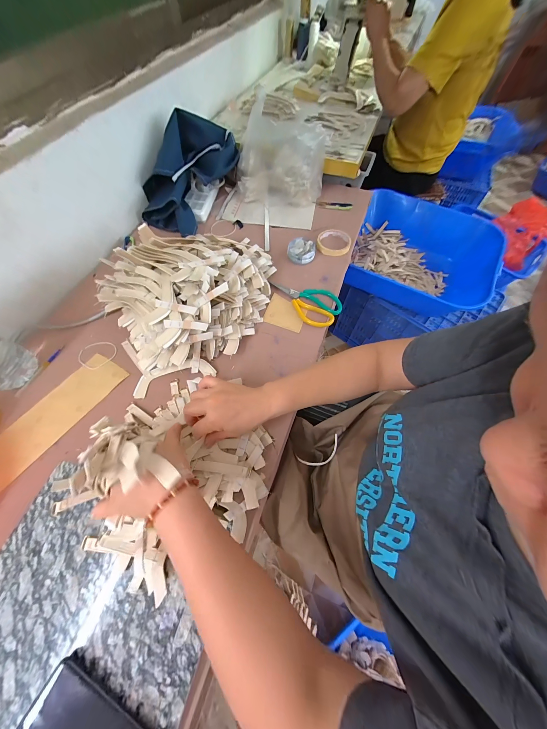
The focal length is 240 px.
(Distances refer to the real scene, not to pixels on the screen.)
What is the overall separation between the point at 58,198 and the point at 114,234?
152 millimetres

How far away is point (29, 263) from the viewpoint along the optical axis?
491mm

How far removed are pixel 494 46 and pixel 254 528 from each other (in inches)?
56.68

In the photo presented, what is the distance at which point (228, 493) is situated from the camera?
1.204 ft

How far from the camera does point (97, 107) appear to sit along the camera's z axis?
0.53m

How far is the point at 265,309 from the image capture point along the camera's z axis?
1.822 ft

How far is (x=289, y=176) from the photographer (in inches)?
25.08

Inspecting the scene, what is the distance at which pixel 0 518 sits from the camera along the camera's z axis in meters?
0.36

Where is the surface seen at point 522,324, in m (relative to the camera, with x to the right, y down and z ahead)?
(0.209, -0.034, 0.199)

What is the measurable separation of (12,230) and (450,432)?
77.0 centimetres

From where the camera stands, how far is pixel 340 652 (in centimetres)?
72.5

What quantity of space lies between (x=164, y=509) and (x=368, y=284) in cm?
93.6

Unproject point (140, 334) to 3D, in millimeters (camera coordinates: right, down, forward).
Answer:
(-242, -55, 432)

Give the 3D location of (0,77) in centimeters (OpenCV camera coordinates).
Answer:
(-45.7, -48.1, 39.6)

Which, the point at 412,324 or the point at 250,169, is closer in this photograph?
the point at 250,169

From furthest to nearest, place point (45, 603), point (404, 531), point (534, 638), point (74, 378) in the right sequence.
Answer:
1. point (74, 378)
2. point (45, 603)
3. point (404, 531)
4. point (534, 638)

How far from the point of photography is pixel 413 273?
3.290 ft

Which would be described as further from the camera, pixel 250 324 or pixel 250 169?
pixel 250 169

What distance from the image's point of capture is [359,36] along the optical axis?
76.1 cm

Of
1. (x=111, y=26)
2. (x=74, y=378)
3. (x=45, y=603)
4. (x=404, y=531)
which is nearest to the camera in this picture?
(x=404, y=531)

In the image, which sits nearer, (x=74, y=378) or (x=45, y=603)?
(x=45, y=603)

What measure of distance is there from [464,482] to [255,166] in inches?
33.82

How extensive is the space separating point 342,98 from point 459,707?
1.34m
